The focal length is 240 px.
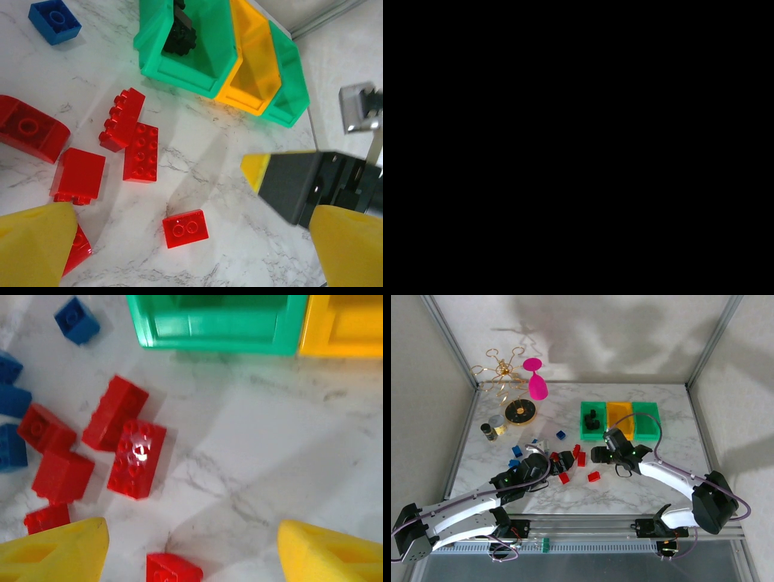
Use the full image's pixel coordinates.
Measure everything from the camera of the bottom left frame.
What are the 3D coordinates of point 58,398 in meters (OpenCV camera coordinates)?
(-0.142, -0.045, 0.251)

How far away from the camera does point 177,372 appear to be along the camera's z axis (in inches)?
8.32

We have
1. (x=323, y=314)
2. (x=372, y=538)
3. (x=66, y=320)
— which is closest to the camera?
(x=323, y=314)

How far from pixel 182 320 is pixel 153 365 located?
62mm

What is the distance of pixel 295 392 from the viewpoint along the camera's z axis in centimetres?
17.9

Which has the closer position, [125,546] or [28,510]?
[125,546]

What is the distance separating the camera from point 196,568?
16.8 cm

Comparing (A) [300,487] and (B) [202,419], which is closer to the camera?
(A) [300,487]

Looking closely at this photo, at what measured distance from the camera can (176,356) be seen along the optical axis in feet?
0.701

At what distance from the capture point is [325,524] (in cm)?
16.2

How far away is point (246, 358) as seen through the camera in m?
0.194

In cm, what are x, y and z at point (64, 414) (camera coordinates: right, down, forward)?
(-13.4, -2.8, 24.6)

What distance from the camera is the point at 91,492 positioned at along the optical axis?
0.224 m

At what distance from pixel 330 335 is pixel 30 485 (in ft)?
0.980

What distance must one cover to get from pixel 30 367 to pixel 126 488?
7.92 inches

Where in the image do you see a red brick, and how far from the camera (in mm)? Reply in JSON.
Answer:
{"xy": [173, 570], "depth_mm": 160}

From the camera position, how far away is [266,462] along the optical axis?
179 millimetres

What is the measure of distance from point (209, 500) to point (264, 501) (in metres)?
0.042
